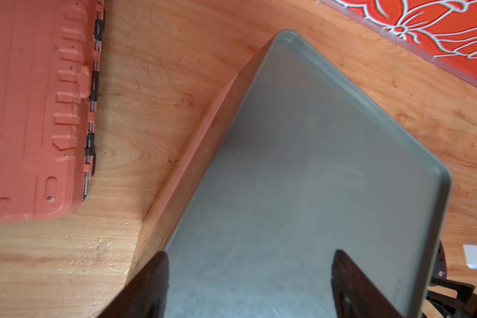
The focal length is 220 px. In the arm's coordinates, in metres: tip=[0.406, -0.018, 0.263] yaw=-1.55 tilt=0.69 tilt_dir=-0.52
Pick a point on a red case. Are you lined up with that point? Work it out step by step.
Red case: pixel (17, 11)
Where the gripper would land if lowered straight down: (225, 238)
Gap right in the picture ~ -0.168 m
Gap up in the picture ~ 0.178 m
Picture right, in the arm's axes = (cos(yaw), sin(yaw)) = (cos(-1.55), sin(-1.55)) = (0.021, -1.000)
Picture up, in the arm's axes = (-sin(yaw), cos(yaw)) = (1.000, 0.021)
Move = gap right * picture right + gap up * picture up = -0.168 * (0.021, -1.000) + 0.178 * (1.000, 0.021) = (0.174, 0.172) m
Target = tip + move = (0.406, -0.018) + (0.174, 0.172) = (0.580, 0.154) m
Distance to move = sqrt(0.174**2 + 0.172**2) = 0.245 m
Lined up (within 0.02 m)? 0.245 >= 0.02, so no
